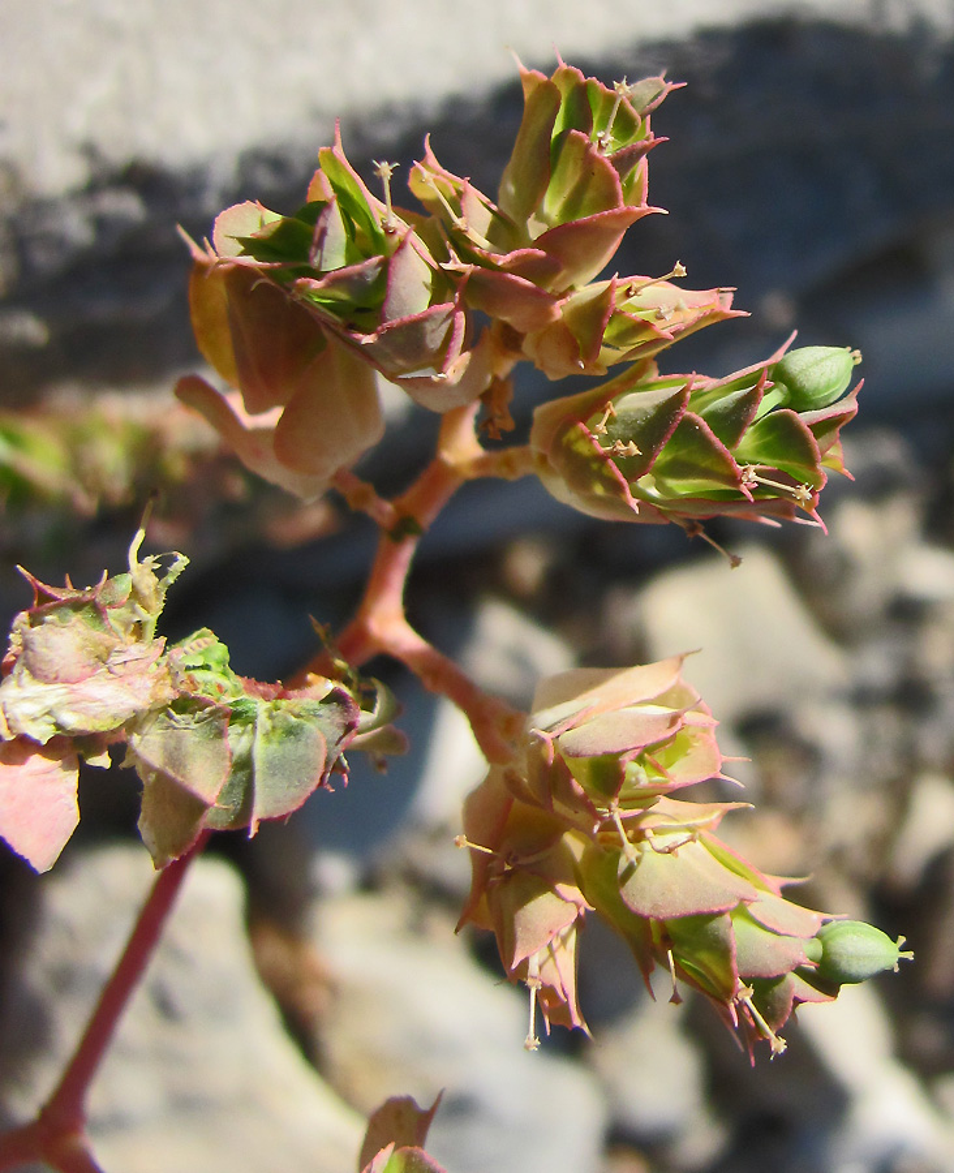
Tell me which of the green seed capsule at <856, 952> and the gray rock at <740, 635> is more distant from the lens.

gray rock

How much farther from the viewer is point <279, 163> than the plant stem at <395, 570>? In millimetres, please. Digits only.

23

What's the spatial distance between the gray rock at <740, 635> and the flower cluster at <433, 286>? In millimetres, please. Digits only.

92

